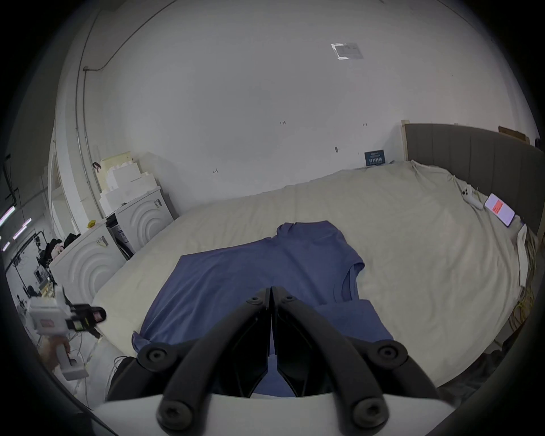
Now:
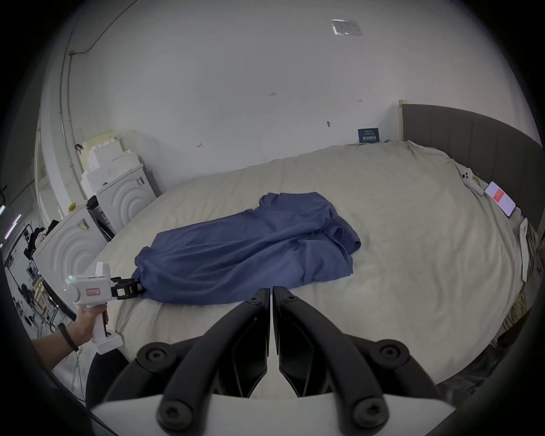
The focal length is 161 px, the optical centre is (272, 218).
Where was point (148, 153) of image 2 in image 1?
[164, 176]
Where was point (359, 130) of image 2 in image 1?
[366, 153]
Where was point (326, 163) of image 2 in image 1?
[336, 190]
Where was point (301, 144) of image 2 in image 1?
[311, 169]
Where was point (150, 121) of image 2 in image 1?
[167, 145]
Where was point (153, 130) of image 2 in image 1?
[170, 155]
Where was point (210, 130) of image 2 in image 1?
[226, 157]
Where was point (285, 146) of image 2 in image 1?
[297, 172]
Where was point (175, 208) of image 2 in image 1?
[195, 232]
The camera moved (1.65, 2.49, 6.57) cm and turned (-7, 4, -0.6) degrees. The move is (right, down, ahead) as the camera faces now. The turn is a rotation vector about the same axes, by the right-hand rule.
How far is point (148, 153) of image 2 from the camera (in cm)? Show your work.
Same point in image 1: (164, 176)
Lens distortion: too large to triangulate
Depth: about 115.6 cm
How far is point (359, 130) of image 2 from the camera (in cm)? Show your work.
Same point in image 1: (366, 153)
Lens distortion: too large to triangulate
Depth: about 96.4 cm
